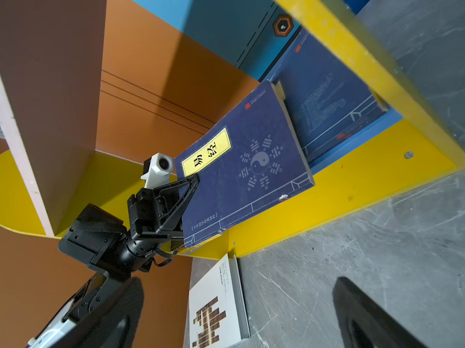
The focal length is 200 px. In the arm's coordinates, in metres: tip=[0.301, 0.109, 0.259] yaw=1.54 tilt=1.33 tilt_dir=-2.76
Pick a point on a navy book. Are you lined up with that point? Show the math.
Navy book: at (255, 161)
Where the gripper would land if lowered straight down: (445, 307)
Error right in the image ≈ -0.048 m
Error up in the image ≈ 0.129 m
Image right, in the arm's axes = (cos(yaw), sin(yaw)) = (cos(1.54), sin(1.54)) = (0.031, 1.000)
Image up, in the arm's axes = (-sin(yaw), cos(yaw)) = (-1.000, 0.031)
Move = error right × image right + error up × image up = -0.048 × (0.031, 1.000) + 0.129 × (-1.000, 0.031) = (-0.130, -0.044) m
Goal = tip + move = (0.301, 0.109) + (-0.130, -0.044) = (0.171, 0.065) m
Length of the move = √((-0.130)² + (-0.044)²) = 0.137 m
Lined up (within 0.02 m)? 0.137 ≥ 0.02, so no
